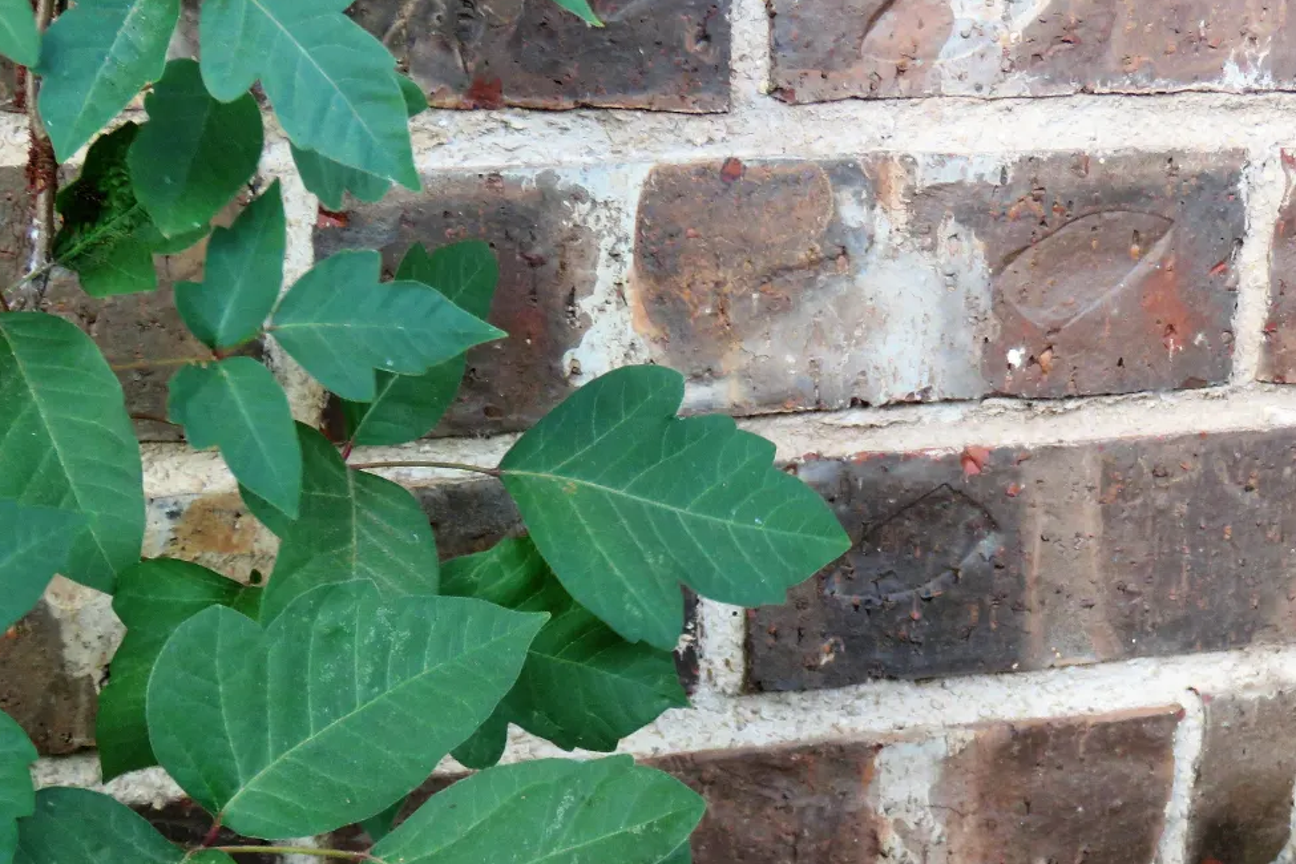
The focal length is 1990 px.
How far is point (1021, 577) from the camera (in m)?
0.714
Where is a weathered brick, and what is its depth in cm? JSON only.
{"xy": [937, 278], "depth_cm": 67.9}
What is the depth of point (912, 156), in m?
0.668
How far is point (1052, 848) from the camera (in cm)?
74.3
